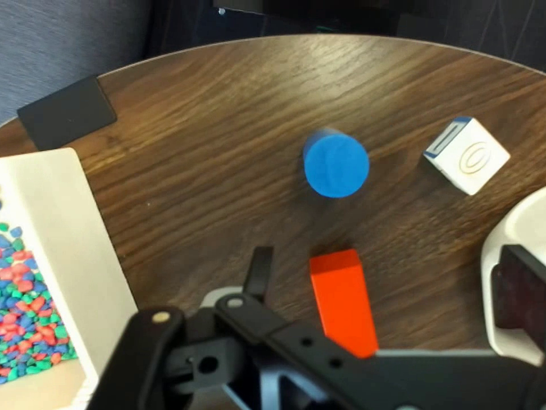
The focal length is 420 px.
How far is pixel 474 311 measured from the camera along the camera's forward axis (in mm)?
266

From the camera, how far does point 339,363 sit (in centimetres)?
8.4

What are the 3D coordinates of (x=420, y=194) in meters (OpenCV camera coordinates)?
(0.091, -0.007, 0.251)

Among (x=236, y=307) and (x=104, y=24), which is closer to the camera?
(x=236, y=307)

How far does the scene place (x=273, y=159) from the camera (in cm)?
25.2

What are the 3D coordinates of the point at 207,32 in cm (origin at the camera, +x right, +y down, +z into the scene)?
(-18.7, -50.2, 124.3)

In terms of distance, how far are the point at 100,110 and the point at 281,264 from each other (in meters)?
0.14

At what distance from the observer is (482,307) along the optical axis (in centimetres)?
26.5

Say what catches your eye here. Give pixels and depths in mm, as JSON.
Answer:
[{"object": "letter block", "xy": [472, 156], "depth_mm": 215}, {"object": "red block", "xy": [344, 301], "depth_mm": 236}, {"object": "blue cylinder", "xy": [336, 165], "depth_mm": 190}]

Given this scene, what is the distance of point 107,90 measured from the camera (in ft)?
0.82

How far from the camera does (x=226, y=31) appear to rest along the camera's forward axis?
4.062ft

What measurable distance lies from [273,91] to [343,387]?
0.20 meters

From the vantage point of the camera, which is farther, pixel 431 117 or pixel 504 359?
pixel 431 117

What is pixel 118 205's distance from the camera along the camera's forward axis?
265 mm

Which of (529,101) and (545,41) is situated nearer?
(529,101)

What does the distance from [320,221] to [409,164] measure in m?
0.07

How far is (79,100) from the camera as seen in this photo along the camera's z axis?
25.0 cm

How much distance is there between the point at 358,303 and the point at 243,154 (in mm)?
111
